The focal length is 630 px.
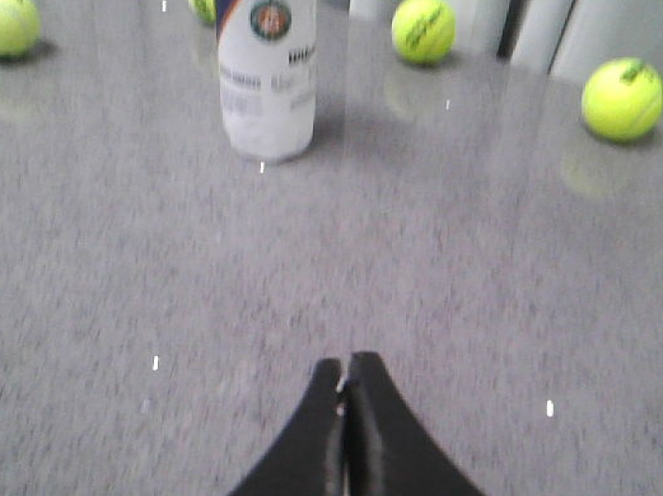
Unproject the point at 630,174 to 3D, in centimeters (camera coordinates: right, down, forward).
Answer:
(25.4, -6.2, 52.9)

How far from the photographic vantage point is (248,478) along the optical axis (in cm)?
7.6

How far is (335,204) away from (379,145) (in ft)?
0.320

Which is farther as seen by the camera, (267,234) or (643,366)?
(267,234)

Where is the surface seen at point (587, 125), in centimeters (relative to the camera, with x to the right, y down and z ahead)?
(24.3, -11.7, 59.1)

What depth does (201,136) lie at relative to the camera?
520 millimetres

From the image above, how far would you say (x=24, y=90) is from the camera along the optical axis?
55.6 cm

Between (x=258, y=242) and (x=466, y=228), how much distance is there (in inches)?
5.91

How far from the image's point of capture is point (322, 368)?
0.106m

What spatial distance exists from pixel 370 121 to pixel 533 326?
0.261m

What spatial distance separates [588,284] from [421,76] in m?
0.315

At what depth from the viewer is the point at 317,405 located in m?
0.094

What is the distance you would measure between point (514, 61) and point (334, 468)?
0.689m

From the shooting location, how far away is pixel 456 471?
7.7 cm

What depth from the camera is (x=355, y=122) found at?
561 millimetres

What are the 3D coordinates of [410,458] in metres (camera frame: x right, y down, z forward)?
(0.010, 0.026, 0.078)

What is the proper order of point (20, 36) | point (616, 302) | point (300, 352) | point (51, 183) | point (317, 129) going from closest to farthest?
point (300, 352) < point (616, 302) < point (51, 183) < point (317, 129) < point (20, 36)

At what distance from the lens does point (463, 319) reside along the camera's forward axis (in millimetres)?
380

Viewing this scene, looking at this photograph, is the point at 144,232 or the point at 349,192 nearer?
the point at 144,232

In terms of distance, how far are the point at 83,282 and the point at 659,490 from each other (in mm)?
330

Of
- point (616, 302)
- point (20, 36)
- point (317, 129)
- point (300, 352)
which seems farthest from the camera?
point (20, 36)

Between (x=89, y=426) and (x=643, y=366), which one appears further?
(x=643, y=366)

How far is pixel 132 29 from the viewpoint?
0.677m
